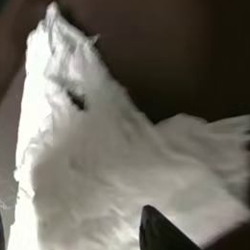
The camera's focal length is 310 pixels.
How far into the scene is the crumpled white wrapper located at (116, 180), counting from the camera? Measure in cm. 13.2cm.
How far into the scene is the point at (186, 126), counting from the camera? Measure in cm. 14.5cm.
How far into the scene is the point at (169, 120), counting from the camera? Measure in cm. 14.6cm.
